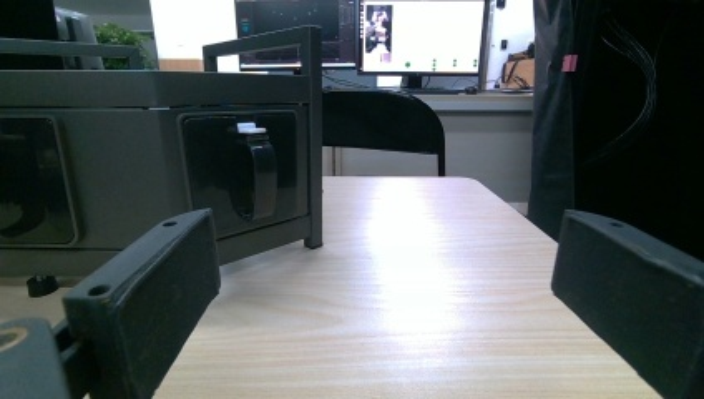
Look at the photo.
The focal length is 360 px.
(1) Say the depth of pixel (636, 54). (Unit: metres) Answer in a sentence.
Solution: Looking through the camera, pixel (636, 54) is about 1.102 metres away.
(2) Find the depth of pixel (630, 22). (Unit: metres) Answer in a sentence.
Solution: The camera is separated from pixel (630, 22) by 1.102 metres.
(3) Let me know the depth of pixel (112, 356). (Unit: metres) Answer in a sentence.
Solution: Looking through the camera, pixel (112, 356) is about 0.060 metres away.
